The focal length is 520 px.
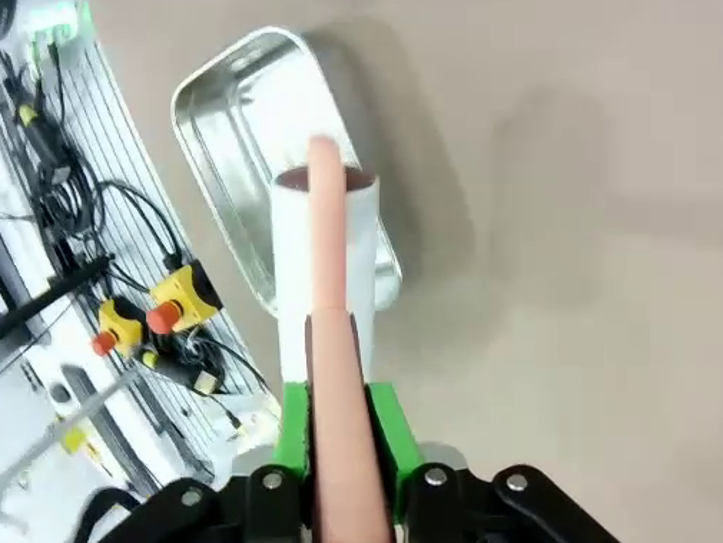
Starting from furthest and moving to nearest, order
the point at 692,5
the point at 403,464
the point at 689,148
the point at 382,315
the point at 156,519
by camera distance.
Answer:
the point at 382,315 > the point at 689,148 > the point at 692,5 > the point at 403,464 > the point at 156,519

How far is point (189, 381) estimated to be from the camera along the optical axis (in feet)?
2.50

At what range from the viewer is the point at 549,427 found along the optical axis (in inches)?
14.84

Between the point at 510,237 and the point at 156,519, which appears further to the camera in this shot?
the point at 510,237

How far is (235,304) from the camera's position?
0.49 metres

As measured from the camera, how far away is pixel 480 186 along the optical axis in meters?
0.32

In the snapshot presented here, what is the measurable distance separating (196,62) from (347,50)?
13.8 cm

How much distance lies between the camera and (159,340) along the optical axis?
82.9 centimetres

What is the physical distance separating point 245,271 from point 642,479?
1.167 ft

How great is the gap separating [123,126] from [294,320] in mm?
609

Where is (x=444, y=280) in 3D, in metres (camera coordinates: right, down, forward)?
(0.059, 0.006, 0.364)

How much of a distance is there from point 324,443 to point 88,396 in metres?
1.17

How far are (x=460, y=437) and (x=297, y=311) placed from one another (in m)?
0.28

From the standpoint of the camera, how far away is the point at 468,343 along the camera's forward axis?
1.243 feet

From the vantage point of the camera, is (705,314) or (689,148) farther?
(705,314)

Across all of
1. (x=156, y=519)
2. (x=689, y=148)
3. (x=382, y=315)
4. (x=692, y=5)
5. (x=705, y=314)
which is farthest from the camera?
(x=382, y=315)

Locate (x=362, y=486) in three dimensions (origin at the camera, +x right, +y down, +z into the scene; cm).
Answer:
(0.0, 4.7, 10.7)

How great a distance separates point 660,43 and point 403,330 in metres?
0.27

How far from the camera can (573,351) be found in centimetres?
33.9

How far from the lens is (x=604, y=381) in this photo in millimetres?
336

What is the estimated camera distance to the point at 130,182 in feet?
2.35

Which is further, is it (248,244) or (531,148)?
(248,244)

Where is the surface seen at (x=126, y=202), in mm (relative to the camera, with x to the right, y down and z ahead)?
(-361, -108, 739)
